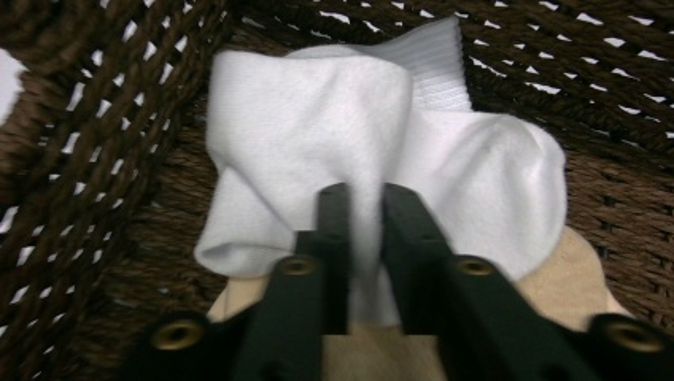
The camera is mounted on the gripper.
[request] Where along the depth axis is the basket floor near (169,234), counting from the camera?
(a) 71mm
(b) 266mm
(c) 137mm
(d) 517mm
[reply] c
[request] How far from the camera would you say the white sock near (302,119) is?
(a) 69mm
(b) 107mm
[reply] b
[request] Find how much deeper point (460,21) is than point (253,256) in this image.
(a) 5mm
(b) 17mm
(c) 33mm
(d) 9mm
[reply] c
[request] How far is it from the white sock near (302,119) over to the basket floor near (169,234)?
(a) 120mm
(b) 75mm
[reply] b
[request] Need depth of point (385,110) from the camera.
(a) 108mm
(b) 53mm
[reply] a
